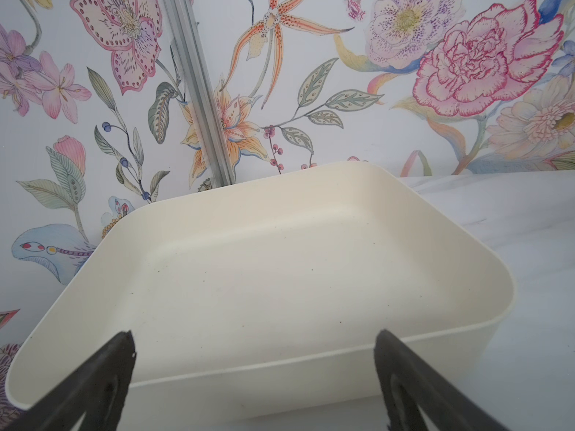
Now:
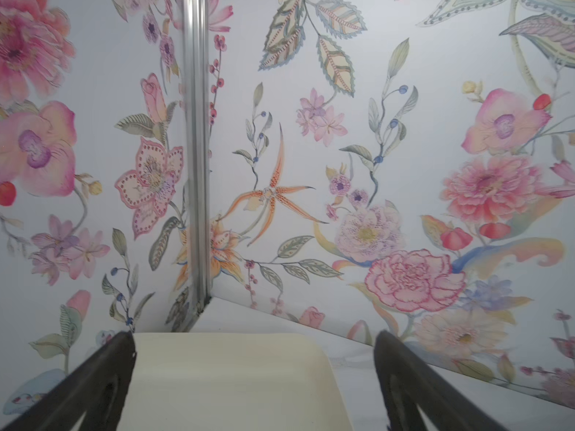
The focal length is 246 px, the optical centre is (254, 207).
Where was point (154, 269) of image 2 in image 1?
[159, 142]
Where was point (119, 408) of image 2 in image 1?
on the gripper
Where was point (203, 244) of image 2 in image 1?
[214, 127]
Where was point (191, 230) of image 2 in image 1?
[195, 108]
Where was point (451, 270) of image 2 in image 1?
[539, 20]
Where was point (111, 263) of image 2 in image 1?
[99, 114]
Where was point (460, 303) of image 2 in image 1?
[556, 68]
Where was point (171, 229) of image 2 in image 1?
[169, 98]
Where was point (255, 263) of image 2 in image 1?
[275, 128]
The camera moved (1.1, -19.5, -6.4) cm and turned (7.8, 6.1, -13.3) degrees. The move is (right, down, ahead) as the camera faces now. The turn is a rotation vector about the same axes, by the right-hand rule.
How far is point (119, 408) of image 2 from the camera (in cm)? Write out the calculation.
Match in image 1: it moves with the camera, so can't triangulate
Depth ≈ 8.5 cm
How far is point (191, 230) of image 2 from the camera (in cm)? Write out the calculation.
Match in image 1: (195, 108)
Lens distortion: small, but non-square pixels can throw off triangulation
Depth ≈ 55.8 cm
